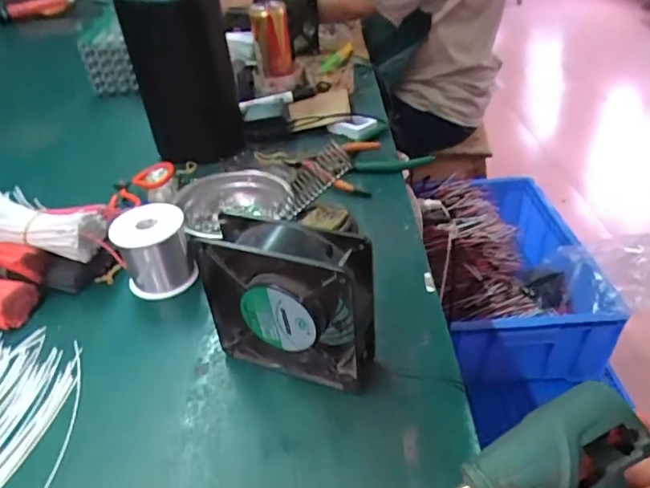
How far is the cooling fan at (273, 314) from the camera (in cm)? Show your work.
Opposite edges: (205, 295), (374, 296)
Real size ≈ 12.5 cm
Size in pixels = √((374 − 205)² + (296 − 295)²) = 169 px
Focal length ≈ 510 px
Depth = focal length × real size ÷ size in pixels = 510 × 12.5 ÷ 169 = 37.7 cm
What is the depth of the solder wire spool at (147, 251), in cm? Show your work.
Opposite edges: (140, 205), (164, 299)
Real size ≈ 9.3 cm
Size in pixels = √((164 − 140)² + (299 − 205)²) = 97 px
Depth = focal length × real size ÷ size in pixels = 510 × 9.3 ÷ 97 = 48.9 cm
